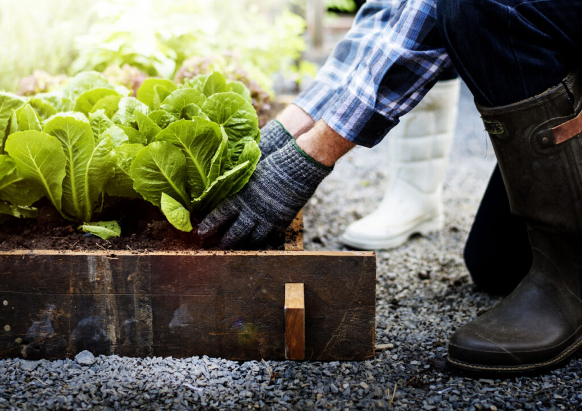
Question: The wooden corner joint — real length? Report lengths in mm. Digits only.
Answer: 103

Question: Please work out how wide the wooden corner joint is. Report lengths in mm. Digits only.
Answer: 26

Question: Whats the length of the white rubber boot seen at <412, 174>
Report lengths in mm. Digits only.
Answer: 404

